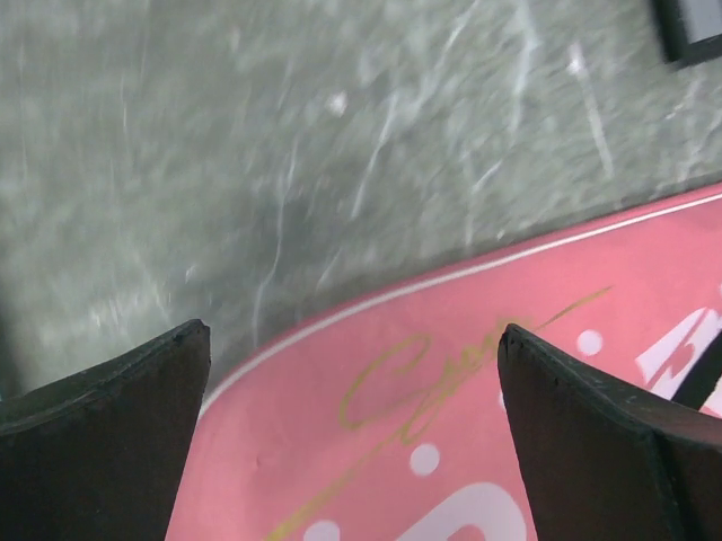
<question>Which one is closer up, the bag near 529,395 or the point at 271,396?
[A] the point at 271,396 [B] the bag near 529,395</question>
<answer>B</answer>
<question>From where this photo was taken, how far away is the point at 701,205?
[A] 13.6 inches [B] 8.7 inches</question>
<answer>A</answer>
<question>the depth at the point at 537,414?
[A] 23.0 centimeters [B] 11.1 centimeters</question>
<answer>B</answer>
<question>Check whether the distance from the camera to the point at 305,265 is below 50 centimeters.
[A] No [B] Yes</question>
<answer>B</answer>
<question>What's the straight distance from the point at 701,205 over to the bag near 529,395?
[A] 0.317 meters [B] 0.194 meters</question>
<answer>A</answer>
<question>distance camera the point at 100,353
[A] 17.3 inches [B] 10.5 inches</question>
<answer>B</answer>
